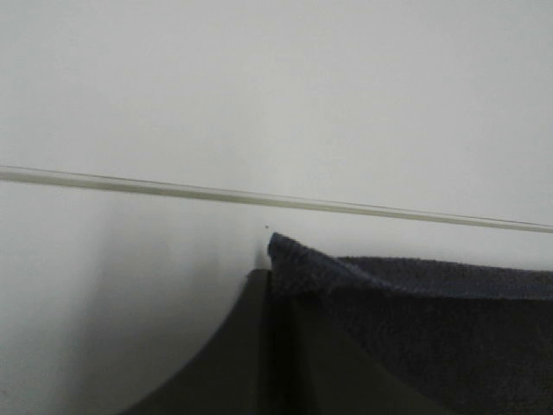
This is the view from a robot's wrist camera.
the point at (455,239) depth value (m) ... 0.18
d(the point at (474,296), the point at (90,316)) (m) ... 0.13
estimated depth of the point at (520,220) (m) ... 0.20
depth margin the point at (474,296) over the point at (41,333) (m) ... 0.05
depth order the point at (161,65) vs the point at (505,203) - farther ... point at (505,203)
the point at (90,316) range from camera (m) ... 0.12
